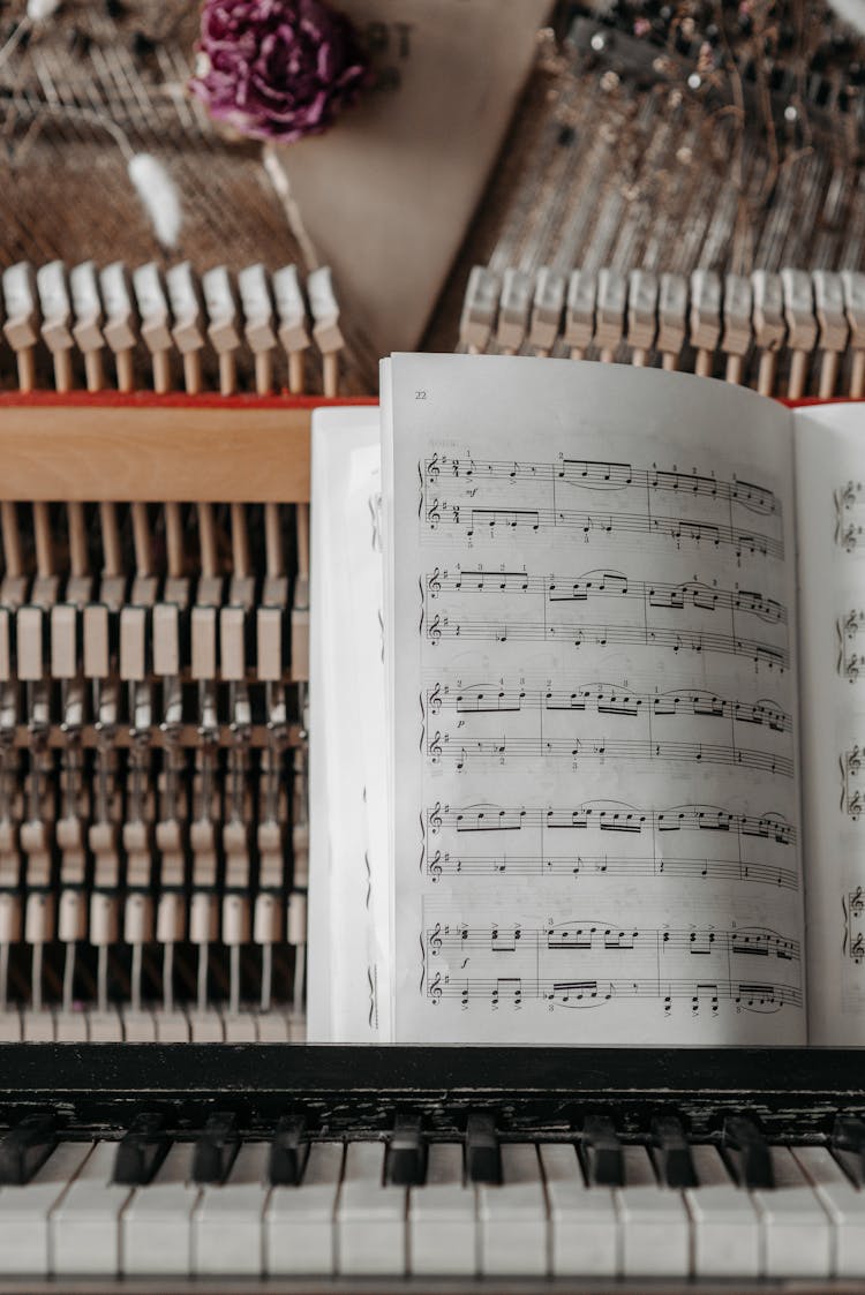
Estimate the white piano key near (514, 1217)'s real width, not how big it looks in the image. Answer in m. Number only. 0.024
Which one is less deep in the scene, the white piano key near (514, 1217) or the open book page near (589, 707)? white piano key
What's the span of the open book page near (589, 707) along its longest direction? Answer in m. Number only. 0.289
